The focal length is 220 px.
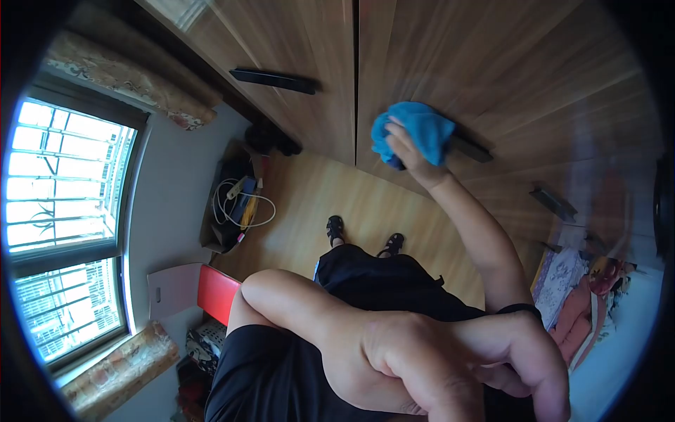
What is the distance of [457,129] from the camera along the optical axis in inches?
13.57

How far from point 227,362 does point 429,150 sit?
0.430 m

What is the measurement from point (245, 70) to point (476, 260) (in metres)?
0.647

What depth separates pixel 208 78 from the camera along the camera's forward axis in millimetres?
845

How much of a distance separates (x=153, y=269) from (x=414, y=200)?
169.3 centimetres

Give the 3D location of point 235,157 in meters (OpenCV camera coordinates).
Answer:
(-0.659, -0.326, 1.228)

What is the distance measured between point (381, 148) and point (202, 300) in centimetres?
145.2

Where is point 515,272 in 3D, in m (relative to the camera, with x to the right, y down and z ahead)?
(0.314, 0.113, 0.280)

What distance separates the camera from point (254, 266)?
1.555 m

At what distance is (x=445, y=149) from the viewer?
347mm

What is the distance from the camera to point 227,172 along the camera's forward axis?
1.214m

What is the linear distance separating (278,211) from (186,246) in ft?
2.319

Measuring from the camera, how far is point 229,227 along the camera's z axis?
4.127ft

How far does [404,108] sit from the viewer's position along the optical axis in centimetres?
33.9

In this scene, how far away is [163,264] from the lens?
84.8 cm

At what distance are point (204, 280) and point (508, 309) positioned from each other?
1.500 m

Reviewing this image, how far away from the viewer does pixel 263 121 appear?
138.0 cm

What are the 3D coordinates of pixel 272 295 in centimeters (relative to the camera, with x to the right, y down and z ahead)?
(-7.8, 9.9, 22.6)
